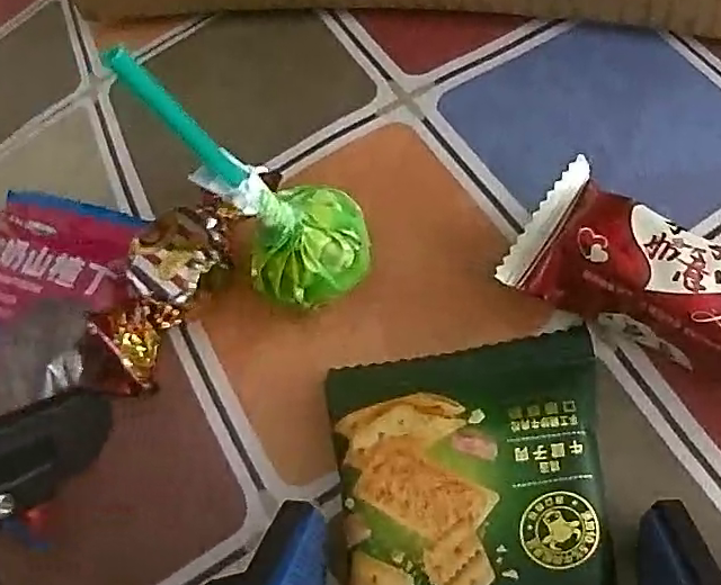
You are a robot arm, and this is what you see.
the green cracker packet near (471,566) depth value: 10.8 cm.
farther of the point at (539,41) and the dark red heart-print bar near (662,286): The point at (539,41).
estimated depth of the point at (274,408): 14.1 cm.
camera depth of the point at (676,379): 12.5 cm.
